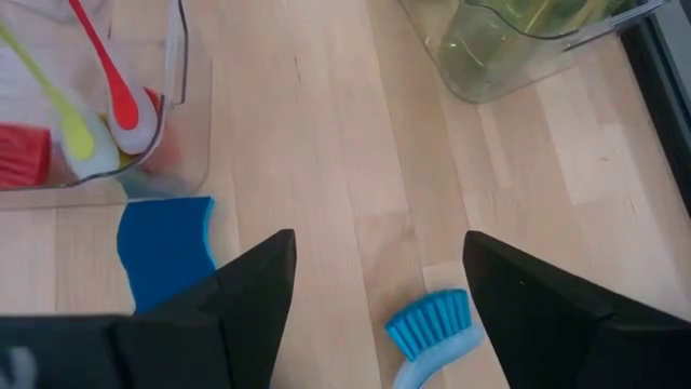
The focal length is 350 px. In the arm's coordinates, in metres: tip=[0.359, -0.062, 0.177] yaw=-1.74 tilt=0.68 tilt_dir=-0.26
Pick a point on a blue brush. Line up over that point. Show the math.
Blue brush: at (431, 326)
Where the gripper would land: (341, 285)
Offset right in the picture ≈ 0.063 m
Offset up in the picture ≈ -0.029 m
Picture right, in the arm's axes = (cos(yaw), sin(yaw)) = (cos(-1.74), sin(-1.74)) = (-0.168, -0.986)
Picture up, in the arm's axes = (-sin(yaw), cos(yaw)) = (0.986, -0.168)
Move = offset right * picture right + offset up * picture up = 0.063 * (-0.168, -0.986) + (-0.029) * (0.986, -0.168) = (-0.039, -0.057) m
Goal = tip + move = (0.359, -0.062) + (-0.039, -0.057) = (0.320, -0.119) m
Distance to move = sqrt((-0.039)^2 + (-0.057)^2) = 0.069 m
Lined up before moving (within 0.02 m)? 0.069 >= 0.02, so no
